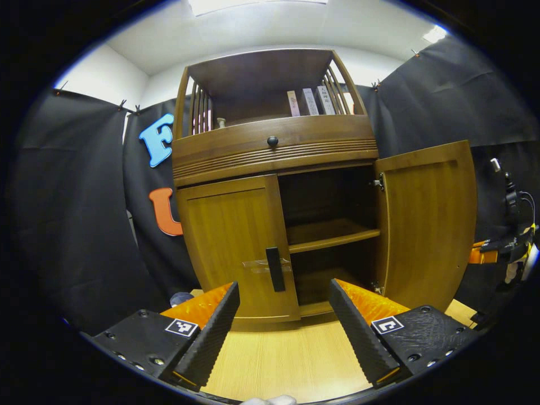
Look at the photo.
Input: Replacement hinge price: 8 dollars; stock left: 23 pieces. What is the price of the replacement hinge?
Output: The replacement hinge costs 8 dollars.
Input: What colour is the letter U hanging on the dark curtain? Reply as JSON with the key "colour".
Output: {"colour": "orange"}
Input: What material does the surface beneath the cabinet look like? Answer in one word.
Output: Wood
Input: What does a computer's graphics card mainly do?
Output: A graphics card mainly processes and renders images for display on a screen.
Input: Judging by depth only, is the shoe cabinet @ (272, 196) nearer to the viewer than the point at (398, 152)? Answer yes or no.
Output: yes
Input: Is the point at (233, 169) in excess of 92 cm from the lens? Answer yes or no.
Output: no
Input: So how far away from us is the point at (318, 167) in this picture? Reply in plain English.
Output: Somewhere near 40.2 cm.
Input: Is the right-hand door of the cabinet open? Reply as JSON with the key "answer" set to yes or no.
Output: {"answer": "yes"}
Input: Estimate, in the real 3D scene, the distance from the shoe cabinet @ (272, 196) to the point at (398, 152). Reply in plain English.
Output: Just about 96.5 cm.
